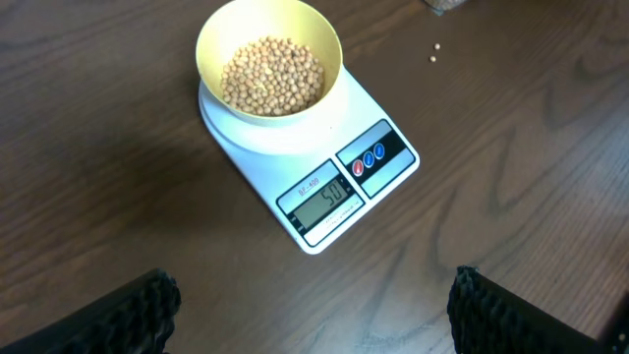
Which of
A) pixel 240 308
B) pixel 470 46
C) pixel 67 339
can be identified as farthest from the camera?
pixel 470 46

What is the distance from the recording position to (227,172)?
1.019 ft

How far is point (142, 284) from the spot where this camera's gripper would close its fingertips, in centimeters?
4.9

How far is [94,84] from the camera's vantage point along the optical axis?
1.054 feet

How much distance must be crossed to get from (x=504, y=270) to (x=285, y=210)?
8.87 inches

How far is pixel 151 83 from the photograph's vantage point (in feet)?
1.080

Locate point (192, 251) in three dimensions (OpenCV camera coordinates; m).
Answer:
(-0.113, 0.066, 0.285)

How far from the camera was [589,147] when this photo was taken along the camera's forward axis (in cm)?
37.3

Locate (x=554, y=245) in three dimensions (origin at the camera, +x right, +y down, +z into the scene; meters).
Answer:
(0.247, 0.070, 0.330)

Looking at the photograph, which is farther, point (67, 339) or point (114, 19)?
point (114, 19)

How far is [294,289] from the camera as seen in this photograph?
286 mm

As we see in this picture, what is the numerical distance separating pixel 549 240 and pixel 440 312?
14.6 cm

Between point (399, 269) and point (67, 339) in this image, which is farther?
point (399, 269)

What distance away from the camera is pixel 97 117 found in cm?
31.1

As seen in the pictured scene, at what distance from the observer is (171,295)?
97mm

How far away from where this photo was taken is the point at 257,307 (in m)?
0.278

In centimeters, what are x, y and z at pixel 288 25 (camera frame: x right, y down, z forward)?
(-2.7, -14.2, 29.6)

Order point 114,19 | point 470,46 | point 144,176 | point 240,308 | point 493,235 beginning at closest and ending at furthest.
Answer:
1. point 240,308
2. point 144,176
3. point 493,235
4. point 114,19
5. point 470,46

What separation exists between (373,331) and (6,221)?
1.099 feet

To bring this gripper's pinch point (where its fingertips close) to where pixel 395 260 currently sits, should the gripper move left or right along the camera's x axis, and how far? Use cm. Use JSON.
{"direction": "right", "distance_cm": 7.5}

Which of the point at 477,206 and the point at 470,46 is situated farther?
the point at 470,46

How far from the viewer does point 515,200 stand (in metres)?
0.340

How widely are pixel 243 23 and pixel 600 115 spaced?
43.2 centimetres

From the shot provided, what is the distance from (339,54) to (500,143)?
0.219m

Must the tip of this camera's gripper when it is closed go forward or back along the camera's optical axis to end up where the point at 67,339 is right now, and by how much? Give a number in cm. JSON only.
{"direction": "back", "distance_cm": 3.3}

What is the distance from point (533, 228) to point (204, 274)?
331mm

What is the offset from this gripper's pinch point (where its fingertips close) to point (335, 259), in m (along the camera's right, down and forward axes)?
(0.018, 0.042, 0.203)
